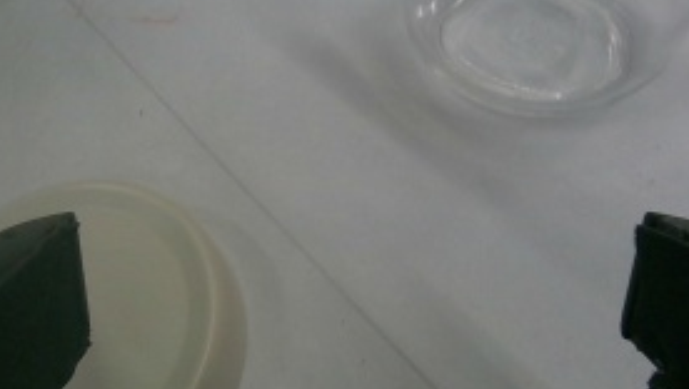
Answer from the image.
Q1. Which of the two, the jar @ [537, 23] or the lid @ [151, 322], is further from the camera?
A1. It's the jar.

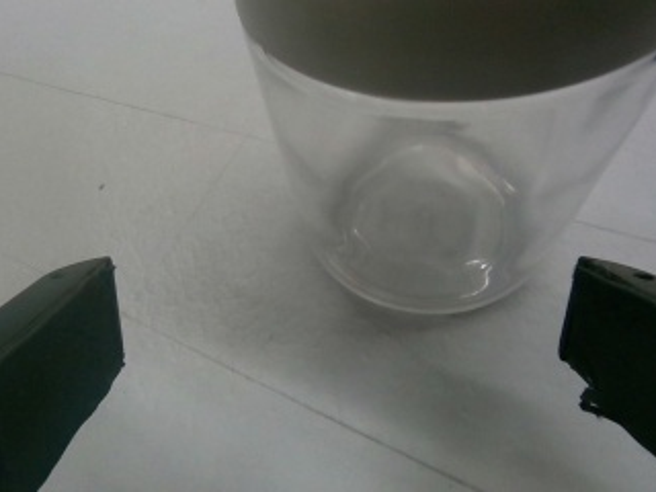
Q2. Which of the two, pixel [427, 265] or pixel [101, 199], is further from the camera?
A2. It's pixel [101, 199].

